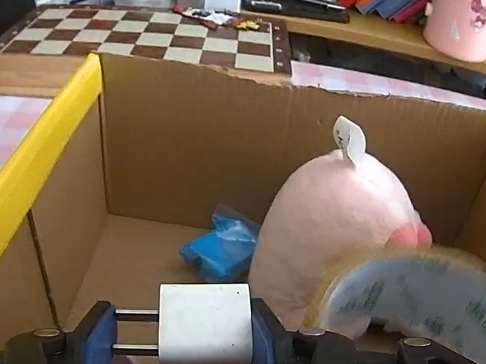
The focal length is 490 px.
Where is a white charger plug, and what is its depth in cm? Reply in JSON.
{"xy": [204, 331], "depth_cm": 12.9}
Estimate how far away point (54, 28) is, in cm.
45.5
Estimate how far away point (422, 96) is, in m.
0.477
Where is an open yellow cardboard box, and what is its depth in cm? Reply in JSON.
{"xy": [0, 200], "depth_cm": 16.1}
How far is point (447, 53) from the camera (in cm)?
48.2
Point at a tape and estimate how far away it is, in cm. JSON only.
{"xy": [433, 317], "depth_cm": 16.8}
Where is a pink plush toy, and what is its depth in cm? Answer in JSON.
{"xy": [337, 218], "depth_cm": 18.7}
